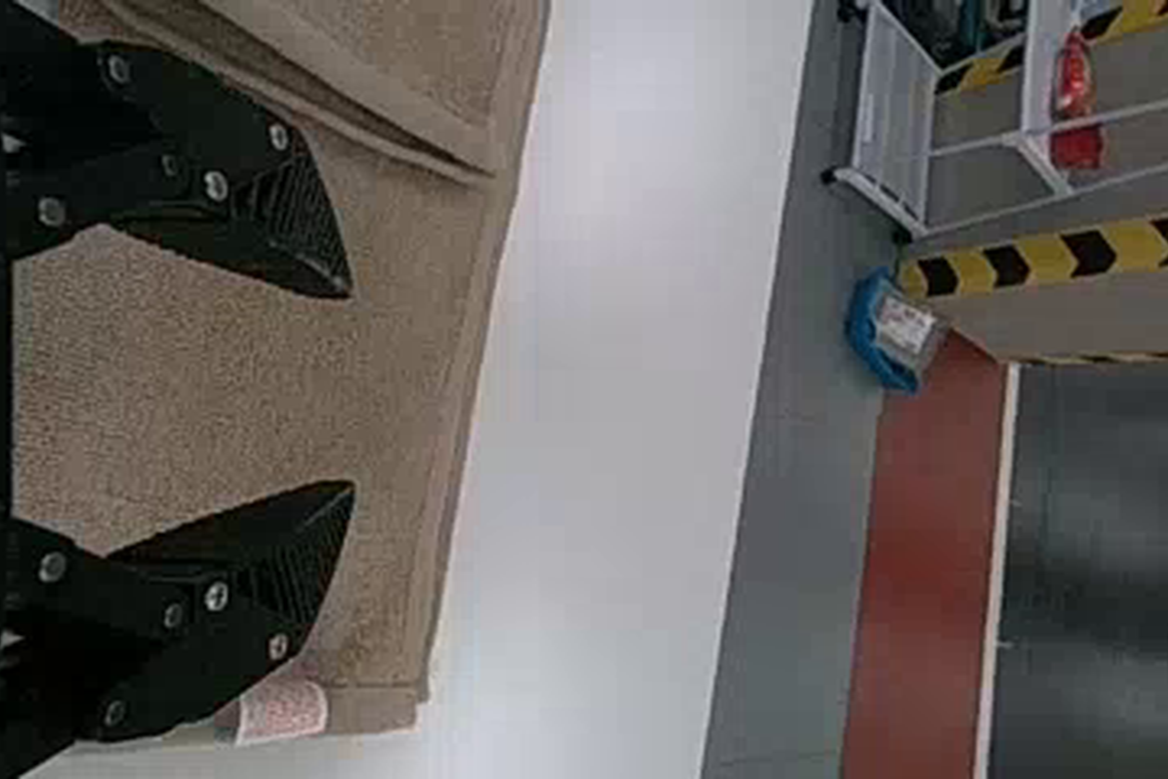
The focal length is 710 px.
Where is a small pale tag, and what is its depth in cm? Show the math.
Pixel: (283, 705)
Edges: (241, 714), (326, 714)
Size in pixels = 326 - 241 = 85 px
Actual size: about 2.6 cm
Distance = focal length * actual size / size in pixels = 710 * 2.6 / 85 = 21.7 cm
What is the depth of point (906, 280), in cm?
212.9
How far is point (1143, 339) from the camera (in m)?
2.113
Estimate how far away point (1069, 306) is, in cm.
198.9
